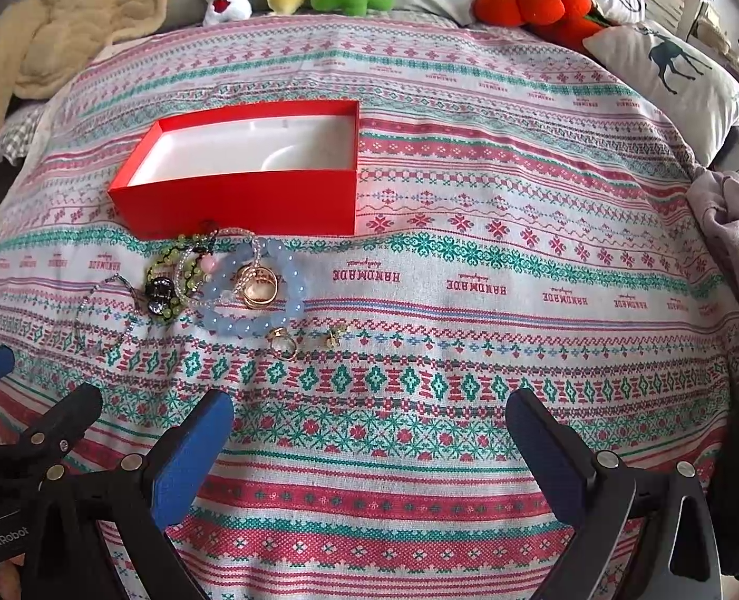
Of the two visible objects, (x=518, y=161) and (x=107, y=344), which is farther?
(x=518, y=161)

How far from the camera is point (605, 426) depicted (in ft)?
0.515

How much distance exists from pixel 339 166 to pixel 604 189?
0.279 metres

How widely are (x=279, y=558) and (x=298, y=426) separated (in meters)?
0.070

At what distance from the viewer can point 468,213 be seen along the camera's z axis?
0.229 metres

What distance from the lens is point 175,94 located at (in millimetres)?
291

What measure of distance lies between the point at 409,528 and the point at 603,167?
1.319 feet

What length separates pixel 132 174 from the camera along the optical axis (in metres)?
0.188

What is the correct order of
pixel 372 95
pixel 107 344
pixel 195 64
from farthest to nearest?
pixel 195 64 > pixel 372 95 > pixel 107 344

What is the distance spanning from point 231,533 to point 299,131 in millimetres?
268

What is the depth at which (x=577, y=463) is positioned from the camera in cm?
6.0

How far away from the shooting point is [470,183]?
250mm

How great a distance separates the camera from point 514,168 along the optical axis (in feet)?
0.849

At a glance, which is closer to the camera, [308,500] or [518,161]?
[308,500]

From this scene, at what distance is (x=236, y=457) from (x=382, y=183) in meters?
0.219

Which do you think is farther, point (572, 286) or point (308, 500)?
point (572, 286)

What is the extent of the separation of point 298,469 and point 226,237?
16.1 centimetres

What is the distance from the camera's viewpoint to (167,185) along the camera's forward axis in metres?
0.171

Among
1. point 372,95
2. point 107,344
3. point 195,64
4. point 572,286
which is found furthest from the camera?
point 195,64

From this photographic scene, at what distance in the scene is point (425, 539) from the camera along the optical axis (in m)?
0.127

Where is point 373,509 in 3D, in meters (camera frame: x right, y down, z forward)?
(0.002, 0.101, 0.133)

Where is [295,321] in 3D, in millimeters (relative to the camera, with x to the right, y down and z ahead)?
(-45, 13, 193)

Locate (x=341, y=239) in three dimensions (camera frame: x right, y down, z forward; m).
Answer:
(-0.020, -0.042, 0.221)
